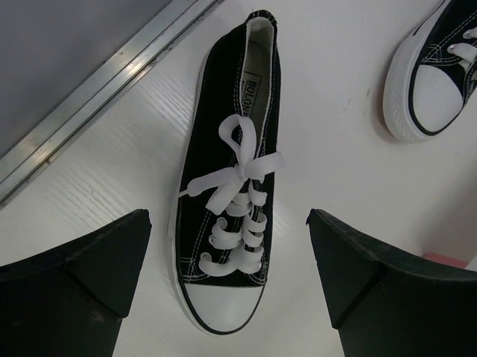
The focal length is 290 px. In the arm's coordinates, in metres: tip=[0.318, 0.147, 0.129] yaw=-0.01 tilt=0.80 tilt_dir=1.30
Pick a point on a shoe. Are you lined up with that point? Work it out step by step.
Shoe: pixel (220, 222)
Going straight down, the gripper lands at: (215, 200)
Offset right in the image ≈ 0.008 m
Offset up in the image ≈ -0.022 m
Image right, in the arm's axes = (cos(yaw), sin(yaw)) = (cos(-0.01), sin(-0.01)) = (1.000, -0.010)
Image up, in the arm's axes = (-sin(yaw), cos(yaw)) = (0.010, 1.000)
Move = offset right × image right + offset up × image up = 0.008 × (1.000, -0.010) + (-0.022) × (0.010, 1.000) = (0.008, -0.022) m
New position = tip + move = (0.318, 0.147) + (0.008, -0.022) = (0.326, 0.125) m
Length of the move = √(0.008² + (-0.022)²) = 0.023 m
Lined up (within 0.02 m)? 0.023 ≥ 0.02, so no
